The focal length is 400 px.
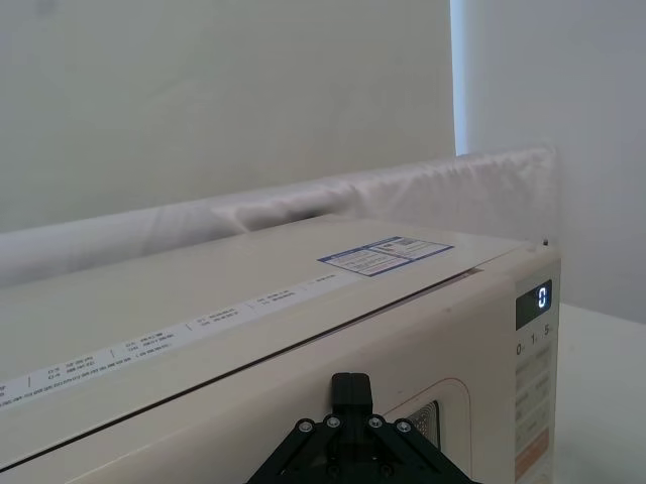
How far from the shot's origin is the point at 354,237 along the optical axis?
1.260 feet

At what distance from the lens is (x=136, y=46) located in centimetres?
47.4

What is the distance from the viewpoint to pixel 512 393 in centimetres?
26.9

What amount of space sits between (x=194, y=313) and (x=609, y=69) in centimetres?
85.2

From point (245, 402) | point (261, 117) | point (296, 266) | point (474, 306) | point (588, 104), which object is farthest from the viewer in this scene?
point (588, 104)

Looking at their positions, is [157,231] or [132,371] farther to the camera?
[157,231]

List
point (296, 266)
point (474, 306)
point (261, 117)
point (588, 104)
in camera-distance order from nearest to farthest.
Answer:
point (474, 306) < point (296, 266) < point (261, 117) < point (588, 104)

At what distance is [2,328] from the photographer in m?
0.234

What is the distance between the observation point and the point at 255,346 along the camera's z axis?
0.607 ft

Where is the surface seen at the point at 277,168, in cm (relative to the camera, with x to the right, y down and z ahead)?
(-7.5, -11.1, 61.0)

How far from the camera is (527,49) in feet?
2.692

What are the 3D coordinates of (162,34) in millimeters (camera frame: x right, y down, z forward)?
(-204, -257, 491)

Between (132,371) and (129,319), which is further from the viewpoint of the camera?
(129,319)

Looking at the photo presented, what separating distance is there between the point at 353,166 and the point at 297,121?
0.143 meters

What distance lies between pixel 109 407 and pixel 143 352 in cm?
3.3

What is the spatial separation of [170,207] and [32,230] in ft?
0.407

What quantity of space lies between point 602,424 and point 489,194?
424mm

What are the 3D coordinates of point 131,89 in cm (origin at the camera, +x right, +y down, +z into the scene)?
(-23.3, -18.3, 47.5)

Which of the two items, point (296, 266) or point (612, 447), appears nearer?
point (296, 266)

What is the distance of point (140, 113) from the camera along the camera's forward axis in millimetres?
483

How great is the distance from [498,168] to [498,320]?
1.951ft

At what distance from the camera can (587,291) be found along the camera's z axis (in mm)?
843

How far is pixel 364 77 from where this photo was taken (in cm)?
71.4
